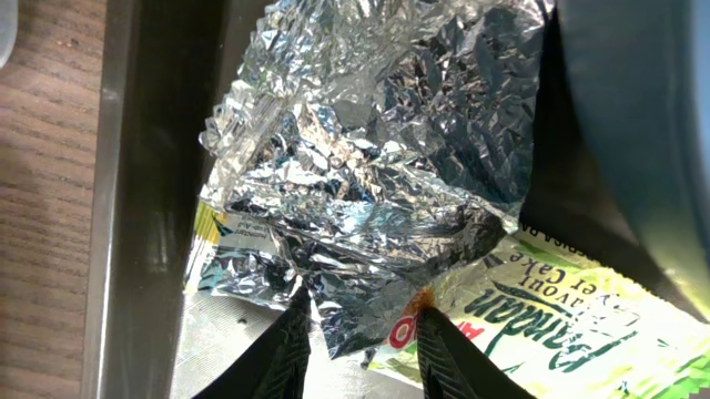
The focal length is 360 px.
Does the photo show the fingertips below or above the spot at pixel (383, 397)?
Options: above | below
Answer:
above
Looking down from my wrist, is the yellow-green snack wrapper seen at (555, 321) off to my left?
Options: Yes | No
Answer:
No
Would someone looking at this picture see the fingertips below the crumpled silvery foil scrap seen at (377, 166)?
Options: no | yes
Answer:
yes
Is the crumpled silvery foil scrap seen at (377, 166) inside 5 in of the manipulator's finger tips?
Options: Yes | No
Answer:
Yes
